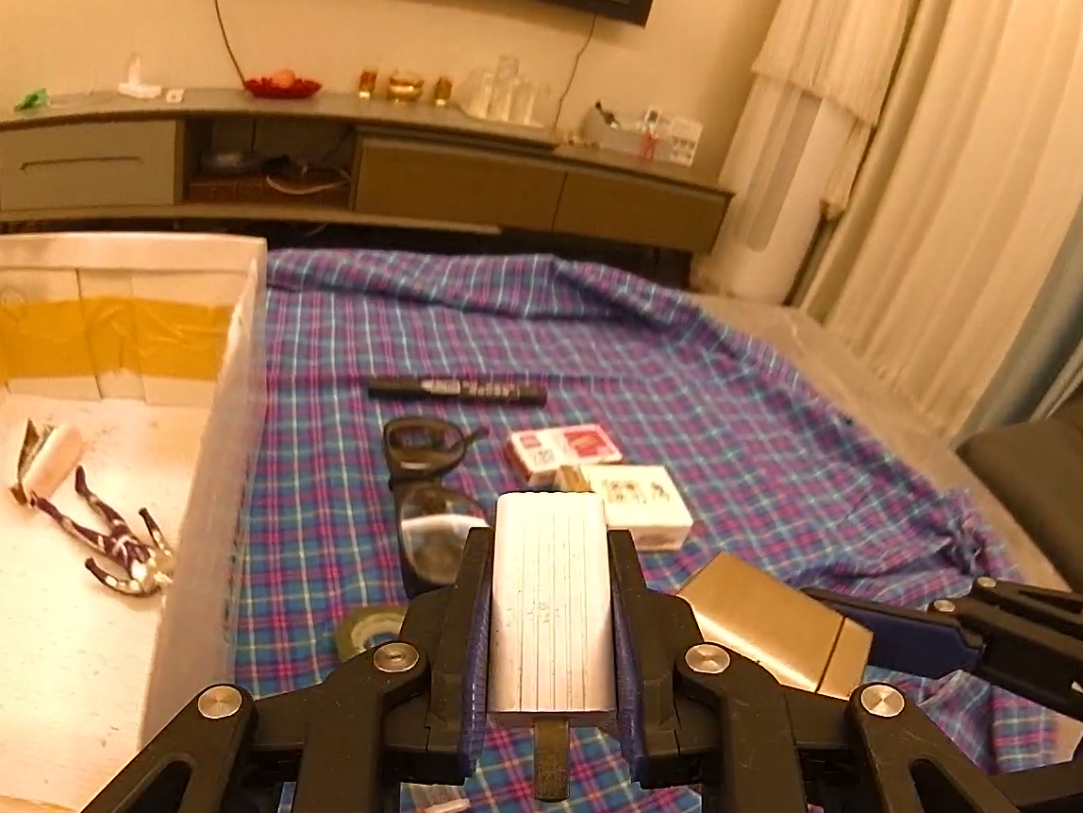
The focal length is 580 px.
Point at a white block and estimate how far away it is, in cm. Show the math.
Location: (550, 601)
Edges: (492, 607), (611, 607)
Size in the image = 611 - 492 = 119 px
True size: about 2.0 cm
Distance from the camera = focal length * true size / size in the image = 580 * 2.0 / 119 = 9.7 cm
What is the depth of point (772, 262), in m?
1.871
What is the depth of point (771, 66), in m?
1.586
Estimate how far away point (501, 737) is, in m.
0.229
